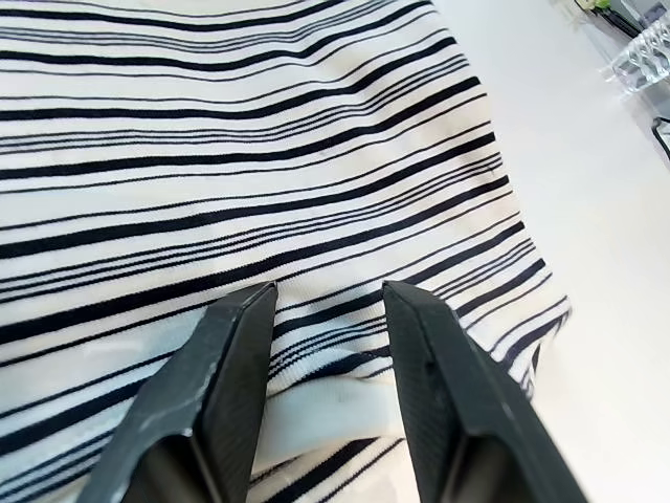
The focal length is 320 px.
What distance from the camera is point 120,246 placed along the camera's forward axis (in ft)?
0.293

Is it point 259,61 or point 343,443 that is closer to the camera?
point 343,443

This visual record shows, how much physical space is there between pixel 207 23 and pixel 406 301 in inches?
5.43

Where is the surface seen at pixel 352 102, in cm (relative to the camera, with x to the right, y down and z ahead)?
(0.8, -7.5, 14.1)

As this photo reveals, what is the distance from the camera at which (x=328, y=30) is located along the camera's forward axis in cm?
14.9

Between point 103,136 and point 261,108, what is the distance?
0.055m

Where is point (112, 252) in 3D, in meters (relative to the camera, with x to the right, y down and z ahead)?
(-0.061, -0.005, 0.088)

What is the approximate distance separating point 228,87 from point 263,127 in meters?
0.020

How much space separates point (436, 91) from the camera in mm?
153

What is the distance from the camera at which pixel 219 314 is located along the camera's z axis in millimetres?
73

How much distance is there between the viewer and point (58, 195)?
88 mm

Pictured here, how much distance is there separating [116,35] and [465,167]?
0.493ft

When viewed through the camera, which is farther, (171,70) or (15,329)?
(171,70)

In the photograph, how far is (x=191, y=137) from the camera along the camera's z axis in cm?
10.9

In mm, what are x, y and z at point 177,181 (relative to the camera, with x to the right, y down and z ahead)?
(-50, -29, 102)

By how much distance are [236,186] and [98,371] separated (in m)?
0.067

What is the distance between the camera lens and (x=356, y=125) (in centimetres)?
13.8

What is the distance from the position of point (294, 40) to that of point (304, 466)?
0.166 meters

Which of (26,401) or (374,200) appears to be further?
(374,200)

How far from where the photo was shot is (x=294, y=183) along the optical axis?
4.72 inches

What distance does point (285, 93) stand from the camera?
0.428 feet
